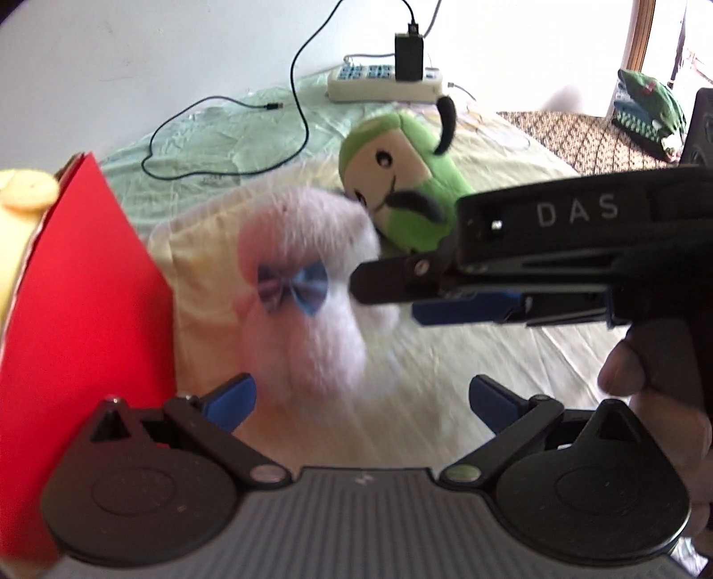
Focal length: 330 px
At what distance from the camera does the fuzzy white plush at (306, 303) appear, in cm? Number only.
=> 15.8
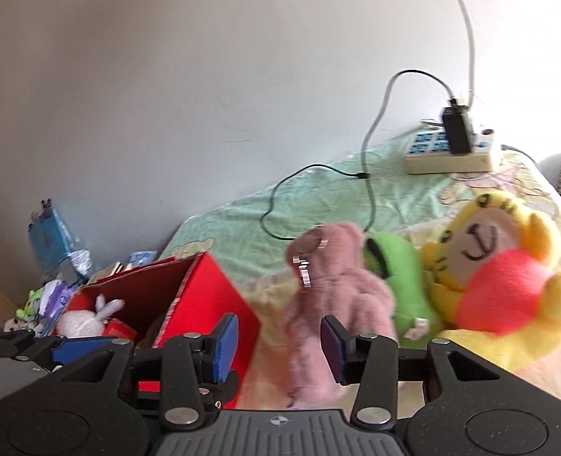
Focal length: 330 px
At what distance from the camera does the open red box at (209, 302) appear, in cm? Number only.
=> 32.1
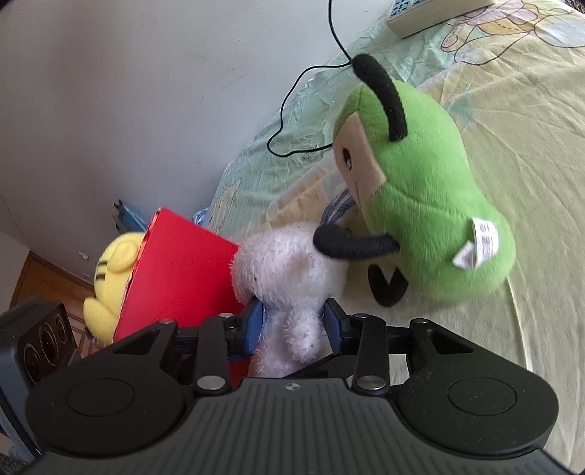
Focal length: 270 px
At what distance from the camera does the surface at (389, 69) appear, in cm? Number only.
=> 26.7
